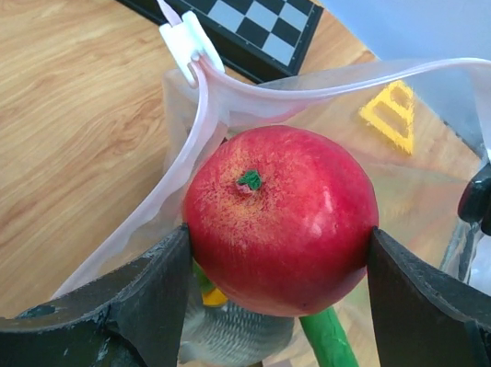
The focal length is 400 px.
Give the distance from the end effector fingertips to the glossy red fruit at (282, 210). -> The gap is 23 millimetres.
